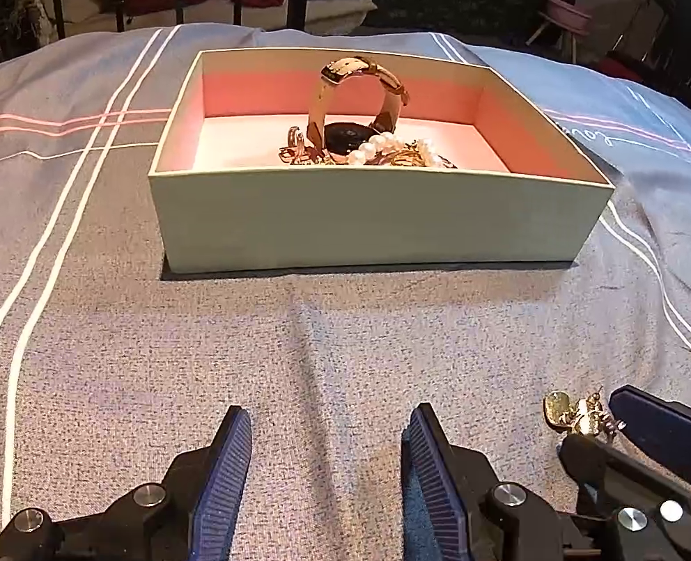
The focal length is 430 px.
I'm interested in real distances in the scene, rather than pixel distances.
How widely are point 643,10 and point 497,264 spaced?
3146 millimetres

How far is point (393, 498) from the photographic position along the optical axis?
0.367 ft

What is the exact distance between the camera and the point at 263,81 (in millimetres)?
252

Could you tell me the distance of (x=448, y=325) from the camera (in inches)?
6.37

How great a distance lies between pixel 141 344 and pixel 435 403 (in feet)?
0.338

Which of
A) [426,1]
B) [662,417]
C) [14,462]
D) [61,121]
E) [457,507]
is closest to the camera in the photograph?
[457,507]

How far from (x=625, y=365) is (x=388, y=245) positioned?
11.6cm

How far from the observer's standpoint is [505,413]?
13.6cm

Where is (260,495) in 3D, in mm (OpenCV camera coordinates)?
(-23, 60, 107)

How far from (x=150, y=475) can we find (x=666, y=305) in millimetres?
250

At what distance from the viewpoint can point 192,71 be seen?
20.5 centimetres

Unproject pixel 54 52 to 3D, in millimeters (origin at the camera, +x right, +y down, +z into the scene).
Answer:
(-288, -236, 312)

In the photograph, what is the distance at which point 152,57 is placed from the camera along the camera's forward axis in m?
0.316

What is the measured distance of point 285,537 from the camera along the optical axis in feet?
0.325

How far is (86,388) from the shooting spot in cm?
11.8

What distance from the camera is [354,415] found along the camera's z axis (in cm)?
13.0

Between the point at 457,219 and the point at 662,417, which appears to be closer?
the point at 662,417

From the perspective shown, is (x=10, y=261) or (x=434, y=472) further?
(x=10, y=261)

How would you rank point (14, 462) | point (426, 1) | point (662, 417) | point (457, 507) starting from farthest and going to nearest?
1. point (426, 1)
2. point (662, 417)
3. point (14, 462)
4. point (457, 507)

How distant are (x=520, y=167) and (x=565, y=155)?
0.046 m

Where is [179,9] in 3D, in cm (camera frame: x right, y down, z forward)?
(-30.4, -51.5, 64.2)

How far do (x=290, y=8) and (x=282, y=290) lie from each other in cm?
80.4

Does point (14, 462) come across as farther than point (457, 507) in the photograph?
Yes
